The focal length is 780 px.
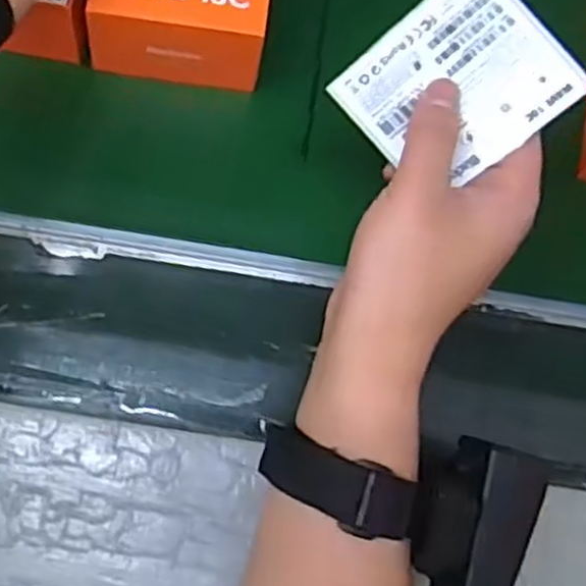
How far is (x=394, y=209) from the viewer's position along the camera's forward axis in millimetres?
315

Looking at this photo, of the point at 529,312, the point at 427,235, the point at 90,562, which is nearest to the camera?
the point at 427,235

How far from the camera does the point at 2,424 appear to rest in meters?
0.38

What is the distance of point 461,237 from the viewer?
1.046 ft

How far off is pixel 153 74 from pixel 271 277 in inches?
5.58

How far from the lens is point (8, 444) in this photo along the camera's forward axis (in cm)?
37.4

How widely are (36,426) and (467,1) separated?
0.912 feet

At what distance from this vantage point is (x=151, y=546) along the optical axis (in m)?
0.37

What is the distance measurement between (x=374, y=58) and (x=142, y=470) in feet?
0.72

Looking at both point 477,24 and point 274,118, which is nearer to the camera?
point 477,24

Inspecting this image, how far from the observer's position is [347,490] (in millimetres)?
312

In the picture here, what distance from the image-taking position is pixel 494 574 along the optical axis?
32.1cm

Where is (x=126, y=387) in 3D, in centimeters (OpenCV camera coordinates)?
(-8.3, 4.6, 38.9)

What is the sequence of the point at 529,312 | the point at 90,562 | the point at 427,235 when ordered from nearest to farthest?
the point at 427,235, the point at 90,562, the point at 529,312

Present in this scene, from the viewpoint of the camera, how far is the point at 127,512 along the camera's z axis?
37.5 centimetres

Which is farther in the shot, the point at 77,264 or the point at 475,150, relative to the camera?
the point at 77,264

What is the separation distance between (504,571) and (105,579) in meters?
0.17

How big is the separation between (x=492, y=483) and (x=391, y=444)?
1.63 inches

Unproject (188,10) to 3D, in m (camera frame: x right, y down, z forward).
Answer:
(-0.057, -0.153, 0.404)

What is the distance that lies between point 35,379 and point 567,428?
10.51 inches

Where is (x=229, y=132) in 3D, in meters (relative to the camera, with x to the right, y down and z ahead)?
(-0.038, -0.097, 0.465)

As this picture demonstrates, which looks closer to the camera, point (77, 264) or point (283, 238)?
point (77, 264)

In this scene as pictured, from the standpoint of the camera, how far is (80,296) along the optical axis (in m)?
0.40
